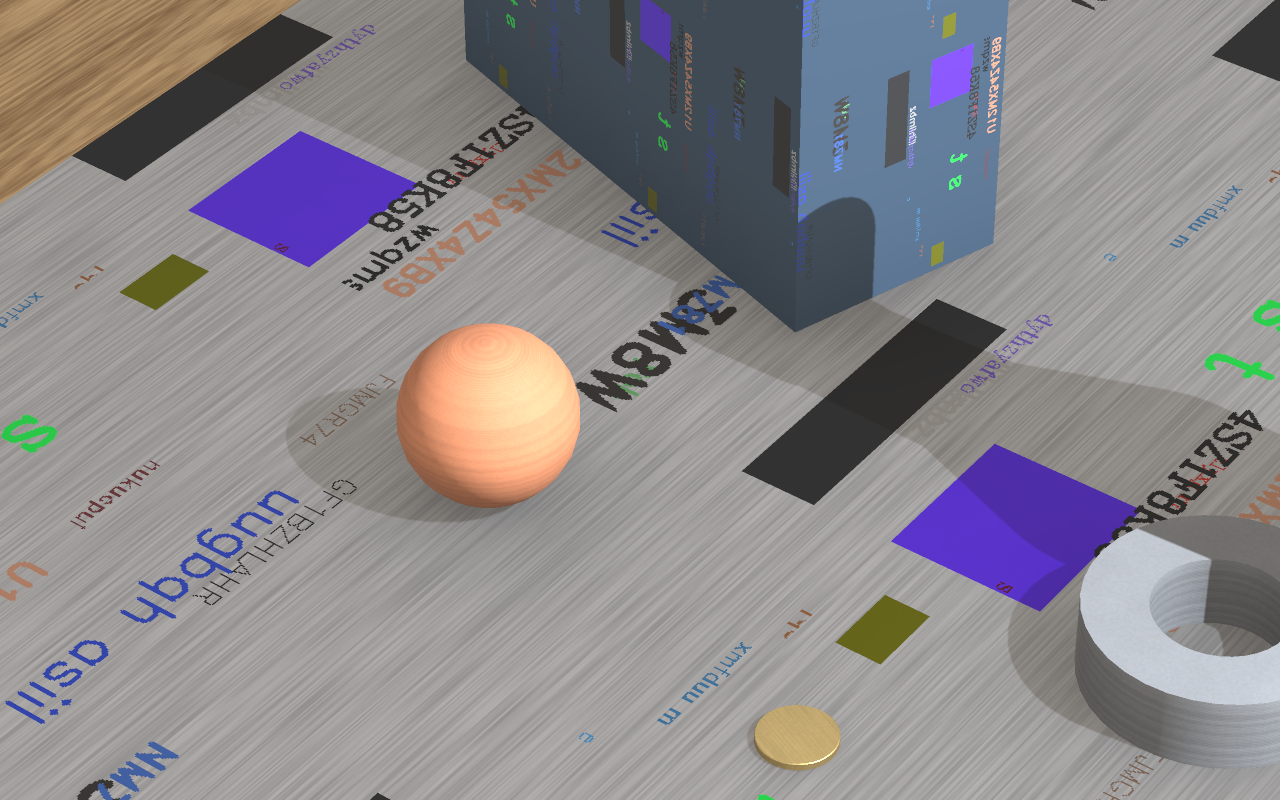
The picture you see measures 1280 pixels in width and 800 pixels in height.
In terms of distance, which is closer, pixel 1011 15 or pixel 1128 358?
pixel 1128 358

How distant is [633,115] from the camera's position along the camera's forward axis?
101.4 cm

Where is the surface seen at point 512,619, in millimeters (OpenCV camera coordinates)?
(-29, 50, 906)

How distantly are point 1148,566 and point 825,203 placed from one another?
13.3 cm

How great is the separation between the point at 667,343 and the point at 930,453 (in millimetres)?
75

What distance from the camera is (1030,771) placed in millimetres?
867

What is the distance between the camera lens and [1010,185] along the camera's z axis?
1.035m

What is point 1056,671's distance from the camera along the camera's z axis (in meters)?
0.892

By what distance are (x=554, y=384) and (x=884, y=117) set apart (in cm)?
11.2

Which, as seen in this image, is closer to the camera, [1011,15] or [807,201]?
[807,201]

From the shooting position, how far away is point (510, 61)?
105.9cm

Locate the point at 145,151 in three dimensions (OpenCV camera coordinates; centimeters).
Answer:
(-13.0, -6.5, 104.9)

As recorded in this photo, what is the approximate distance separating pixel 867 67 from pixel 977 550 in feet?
0.391

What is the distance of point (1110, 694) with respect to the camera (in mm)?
872

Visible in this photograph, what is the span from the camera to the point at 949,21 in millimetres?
960

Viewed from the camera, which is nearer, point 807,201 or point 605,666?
point 605,666

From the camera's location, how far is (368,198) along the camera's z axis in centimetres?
103.2
